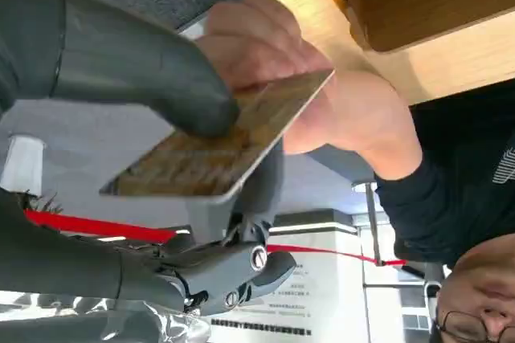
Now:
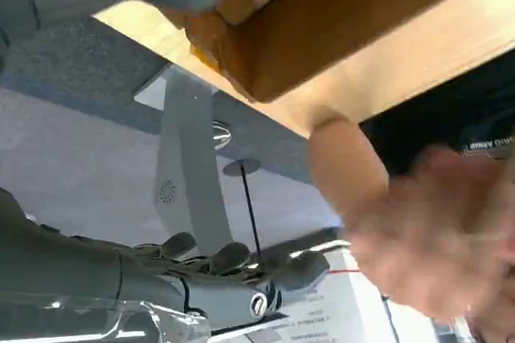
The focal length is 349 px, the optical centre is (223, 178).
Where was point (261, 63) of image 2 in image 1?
[384, 11]
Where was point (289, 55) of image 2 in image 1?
[422, 7]
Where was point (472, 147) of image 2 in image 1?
out of view
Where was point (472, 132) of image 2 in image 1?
out of view
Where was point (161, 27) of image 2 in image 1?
out of view
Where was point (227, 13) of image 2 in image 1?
out of view
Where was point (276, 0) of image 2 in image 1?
out of view
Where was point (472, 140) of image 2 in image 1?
out of view
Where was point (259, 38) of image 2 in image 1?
out of view
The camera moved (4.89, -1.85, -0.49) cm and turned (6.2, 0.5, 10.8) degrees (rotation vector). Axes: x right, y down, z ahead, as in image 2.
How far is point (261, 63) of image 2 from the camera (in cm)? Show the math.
Same point in image 1: (384, 11)
Lens distortion: small
Without the rotation = (384, 11) rotated by (-6.2, -0.5, -10.8) degrees = (344, 31)
Parallax in x = 344 - 261 = 83 px
Pixels from centre = 344 - 223 = 121 px
Depth = (focal length × move right - pixels from centre × move ahead) / parallax = (349 × 4.89 - 121 × (-0.49)) / 83 = (1706.61 - (-59.29)) / 83 = 1765.9 / 83 = 21.3 cm
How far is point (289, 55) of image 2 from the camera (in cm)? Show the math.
Same point in image 1: (422, 7)
Lens distortion: small
Without the rotation = (422, 7) rotated by (-6.2, -0.5, -10.8) degrees = (378, 21)
Parallax in x = 378 - 289 = 89 px
Pixels from centre = 378 - 223 = 155 px
Depth = (focal length × move right - pixels from centre × move ahead) / parallax = (349 × 4.89 - 155 × (-0.49)) / 89 = (1706.61 - (-75.95)) / 89 = 1782.56 / 89 = 20.0 cm
